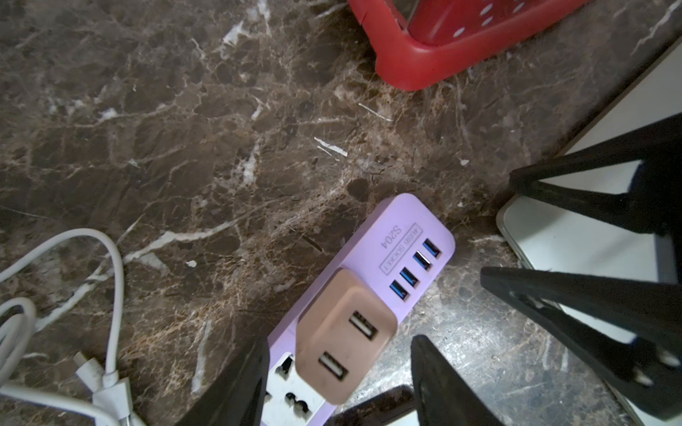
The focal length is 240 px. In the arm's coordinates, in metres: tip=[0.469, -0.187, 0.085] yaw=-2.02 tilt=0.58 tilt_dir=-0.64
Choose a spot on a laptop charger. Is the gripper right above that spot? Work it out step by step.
Laptop charger: at (343, 339)
Going straight down, the gripper lands at: (337, 347)
Gap right in the picture ≈ 0.001 m
Gap up in the picture ≈ 0.005 m
Picture right, in the arm's axes = (cos(yaw), sin(yaw)) = (cos(-2.02), sin(-2.02)) = (-0.434, -0.901)
Picture up, in the arm's axes = (-sin(yaw), cos(yaw)) = (0.901, -0.434)
Move = gap right × picture right + gap up × picture up = 0.001 × (-0.434, -0.901) + 0.005 × (0.901, -0.434) = (0.004, -0.003) m
Target = tip + move = (0.469, -0.187) + (0.004, -0.003) = (0.473, -0.190) m
Length of the move = √(0.004² + (-0.003)²) = 0.005 m
Lined up (within 0.02 m)? 0.005 < 0.02, so yes
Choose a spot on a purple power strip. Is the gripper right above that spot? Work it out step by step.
Purple power strip: at (405, 236)
Going straight down, the gripper lands at: (337, 347)
Gap right in the picture ≈ 0.046 m
Gap up in the picture ≈ 0.041 m
Picture right, in the arm's axes = (cos(yaw), sin(yaw)) = (cos(-2.02), sin(-2.02)) = (-0.434, -0.901)
Picture up, in the arm's axes = (-sin(yaw), cos(yaw)) = (0.901, -0.434)
Move = gap right × picture right + gap up × picture up = 0.046 × (-0.434, -0.901) + 0.041 × (0.901, -0.434) = (0.017, -0.059) m
Target = tip + move = (0.469, -0.187) + (0.017, -0.059) = (0.486, -0.246) m
Length of the move = √(0.017² + (-0.059)²) = 0.061 m
Lined up (within 0.02 m)? 0.061 ≥ 0.02, so no
